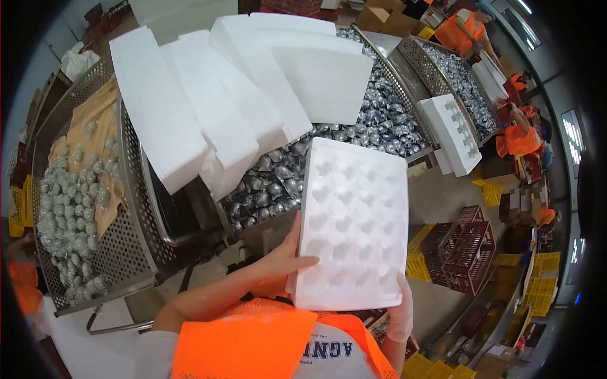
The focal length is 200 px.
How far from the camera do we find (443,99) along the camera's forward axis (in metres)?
0.646

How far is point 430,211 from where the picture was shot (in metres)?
1.694

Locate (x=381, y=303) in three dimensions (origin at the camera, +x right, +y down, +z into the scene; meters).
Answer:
(0.187, 0.243, 0.358)

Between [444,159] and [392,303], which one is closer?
[392,303]

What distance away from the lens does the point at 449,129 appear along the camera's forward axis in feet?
2.060

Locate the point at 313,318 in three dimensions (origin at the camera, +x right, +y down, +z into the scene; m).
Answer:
(0.021, 0.172, 0.231)

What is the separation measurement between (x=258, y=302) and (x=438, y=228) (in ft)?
5.119

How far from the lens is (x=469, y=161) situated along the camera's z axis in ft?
2.074

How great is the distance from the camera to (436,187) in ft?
5.776

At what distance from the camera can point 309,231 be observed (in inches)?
14.98

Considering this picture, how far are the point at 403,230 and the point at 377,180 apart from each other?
0.143 meters

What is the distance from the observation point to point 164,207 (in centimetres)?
49.7

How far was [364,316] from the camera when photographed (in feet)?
2.326

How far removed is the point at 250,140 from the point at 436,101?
2.733 ft

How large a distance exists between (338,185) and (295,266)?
194 mm

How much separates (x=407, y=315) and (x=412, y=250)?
1257mm

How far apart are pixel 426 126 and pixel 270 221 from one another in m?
0.787

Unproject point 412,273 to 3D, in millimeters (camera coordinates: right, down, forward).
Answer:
(1007, 682, 1392)

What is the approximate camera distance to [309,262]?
0.359 meters

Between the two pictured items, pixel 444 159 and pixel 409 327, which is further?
pixel 444 159
